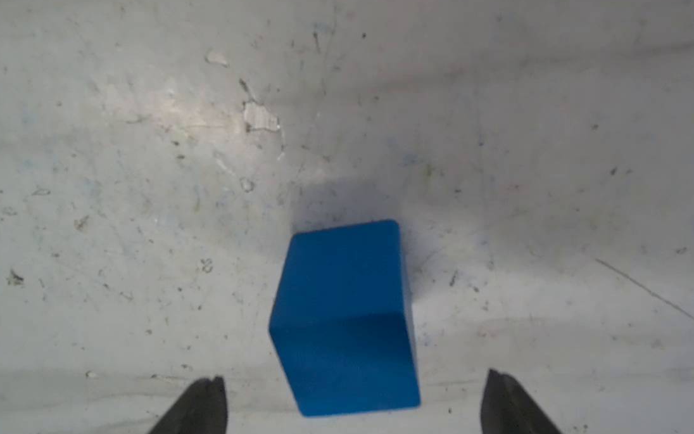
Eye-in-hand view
Of pixel column 121, row 181 and pixel column 613, row 35, the more remote from the camera is pixel column 121, row 181.
From where the picture was taken, pixel column 423, row 348 is about 14 centimetres away.
The range from the camera to pixel column 309, row 315 is 9 centimetres.
When pixel column 386, row 338 and pixel column 151, row 251 are compared by distance to the camera, the closer is pixel column 386, row 338.
Pixel column 189, row 247 sits 12 centimetres from the camera.
